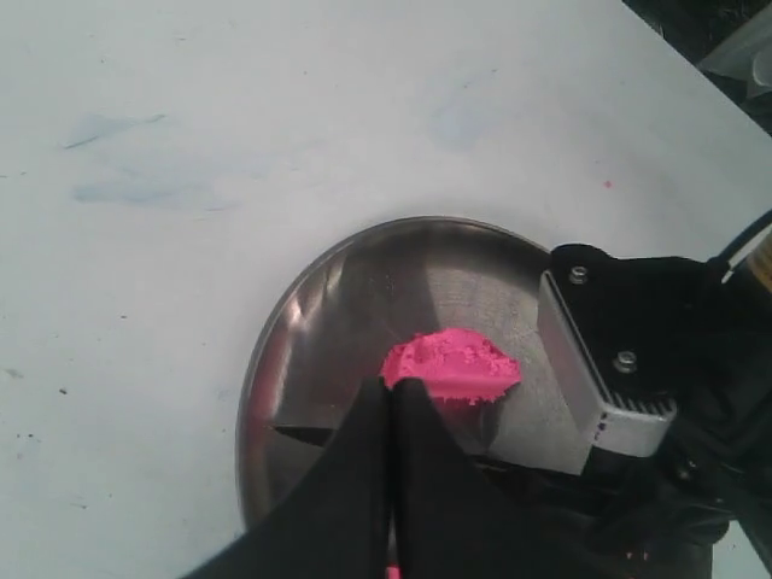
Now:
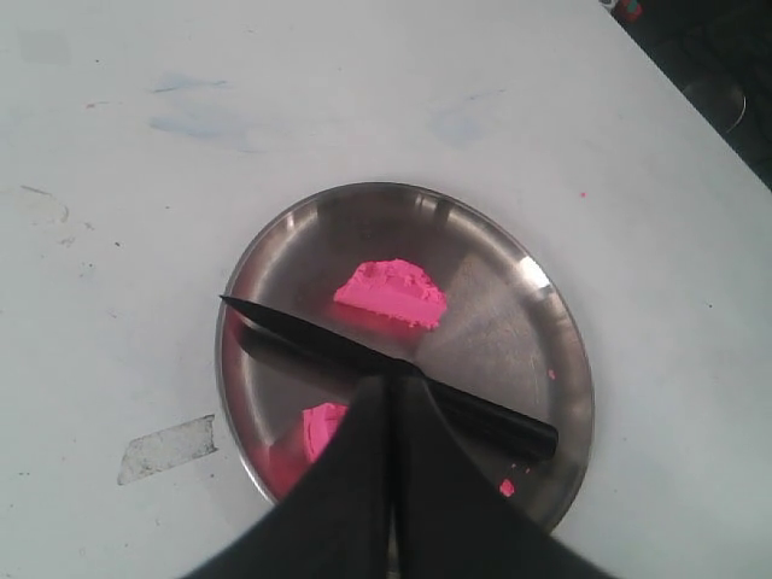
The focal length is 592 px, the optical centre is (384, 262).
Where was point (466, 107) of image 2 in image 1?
[460, 100]
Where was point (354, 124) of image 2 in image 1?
[339, 147]
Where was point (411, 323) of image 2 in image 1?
[472, 400]
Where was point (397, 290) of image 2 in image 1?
[460, 370]
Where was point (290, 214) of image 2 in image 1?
[295, 292]
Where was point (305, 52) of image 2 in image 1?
[255, 58]
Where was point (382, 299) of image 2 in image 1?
[441, 386]
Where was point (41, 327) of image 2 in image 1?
out of view
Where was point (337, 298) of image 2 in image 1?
hidden
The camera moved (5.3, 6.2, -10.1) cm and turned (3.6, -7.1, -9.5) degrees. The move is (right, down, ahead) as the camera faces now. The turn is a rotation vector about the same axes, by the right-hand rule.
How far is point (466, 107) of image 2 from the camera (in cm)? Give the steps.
In image 1: (460, 100)
Lens distortion: small
Corrected for the turn = (460, 100) rotated by (-3.6, 7.1, 9.5) degrees = (557, 156)
Disparity in x = 557 - 466 = 91 px
Pixels from centre = 557 - 384 = 173 px
Depth = (focal length × move right - pixels from centre × move ahead) / disparity = (592 × 5.3 - 173 × (-10.1)) / 91 = (3137.6 - (-1747.3)) / 91 = 4884.9 / 91 = 53.7 cm
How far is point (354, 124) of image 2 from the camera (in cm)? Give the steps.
In image 1: (339, 147)
Lens distortion: small
Corrected for the turn = (339, 147) rotated by (-3.6, 7.1, 9.5) degrees = (429, 185)
Disparity in x = 429 - 354 = 75 px
Pixels from centre = 429 - 384 = 45 px
Depth = (focal length × move right - pixels from centre × move ahead) / disparity = (592 × 5.3 - 45 × (-10.1)) / 75 = (3137.6 - (-454.5)) / 75 = 3592.1 / 75 = 47.9 cm
